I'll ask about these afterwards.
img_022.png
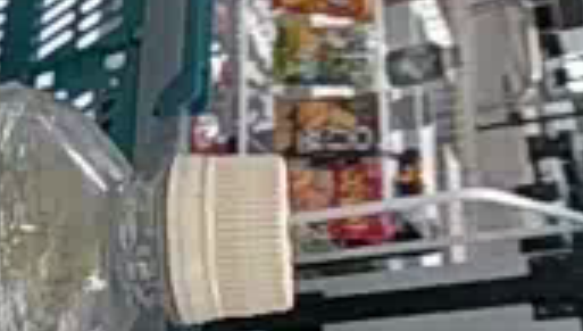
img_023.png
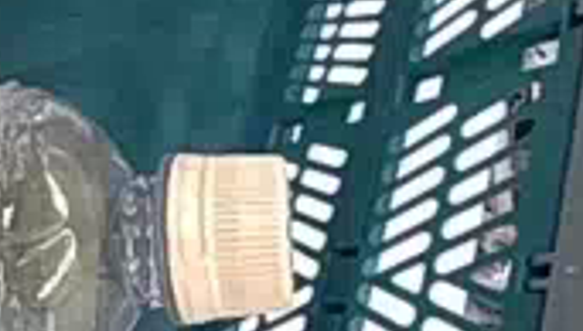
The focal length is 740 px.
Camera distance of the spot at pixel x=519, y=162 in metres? 0.26 meters
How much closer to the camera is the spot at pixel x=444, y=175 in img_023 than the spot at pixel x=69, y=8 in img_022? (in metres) 0.20 meters
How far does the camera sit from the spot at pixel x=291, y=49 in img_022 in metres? 1.60 meters
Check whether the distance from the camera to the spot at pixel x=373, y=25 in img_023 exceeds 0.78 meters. No
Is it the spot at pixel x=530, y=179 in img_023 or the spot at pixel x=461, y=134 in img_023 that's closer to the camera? The spot at pixel x=530, y=179 in img_023
